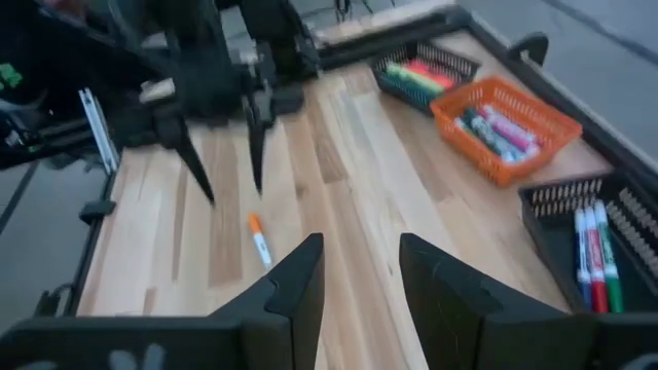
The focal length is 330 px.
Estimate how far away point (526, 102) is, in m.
0.45
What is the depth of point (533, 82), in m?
0.52
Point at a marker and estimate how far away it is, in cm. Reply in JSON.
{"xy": [613, 286], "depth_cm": 32.1}
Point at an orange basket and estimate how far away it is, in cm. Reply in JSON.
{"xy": [536, 116], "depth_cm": 44.2}
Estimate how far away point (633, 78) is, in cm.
164.6
